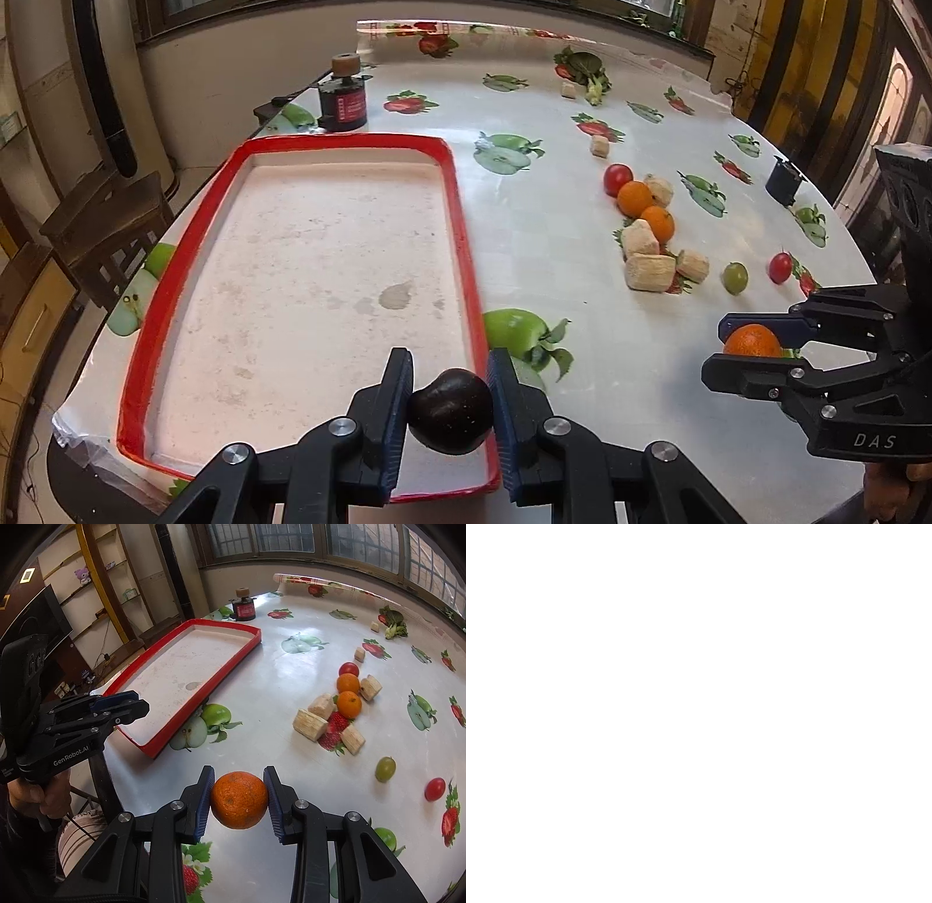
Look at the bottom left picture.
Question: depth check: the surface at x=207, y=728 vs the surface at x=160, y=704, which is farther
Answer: The surface at x=160, y=704 is more distant.

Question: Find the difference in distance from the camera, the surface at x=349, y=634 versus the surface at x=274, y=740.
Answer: Roughly 11.5 centimeters farther from the camera.

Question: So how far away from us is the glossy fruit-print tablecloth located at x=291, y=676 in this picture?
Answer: 26.7 centimeters from the camera.

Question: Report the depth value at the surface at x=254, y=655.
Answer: Close to 31.4 centimeters.

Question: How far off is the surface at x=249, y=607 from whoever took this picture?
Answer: I'd say 38.9 centimeters.

